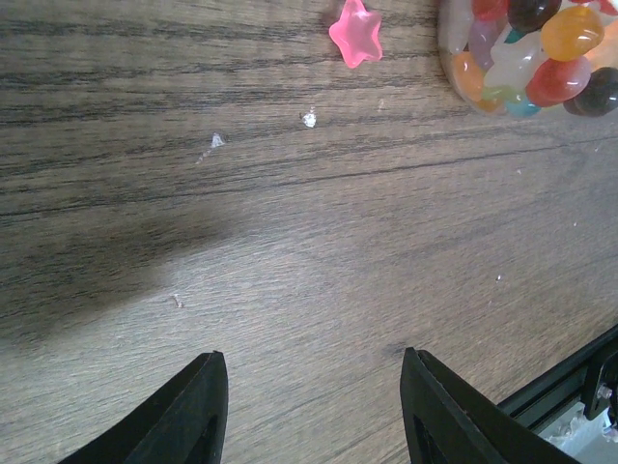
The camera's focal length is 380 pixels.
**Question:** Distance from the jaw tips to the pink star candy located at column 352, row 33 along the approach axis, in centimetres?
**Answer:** Roughly 6.7 centimetres.

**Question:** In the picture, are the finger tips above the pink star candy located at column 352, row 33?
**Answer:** No.

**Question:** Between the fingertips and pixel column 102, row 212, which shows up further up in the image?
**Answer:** In the image, pixel column 102, row 212 appears further up.

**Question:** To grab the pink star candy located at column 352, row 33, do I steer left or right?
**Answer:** It's right for the pink star candy located at column 352, row 33.

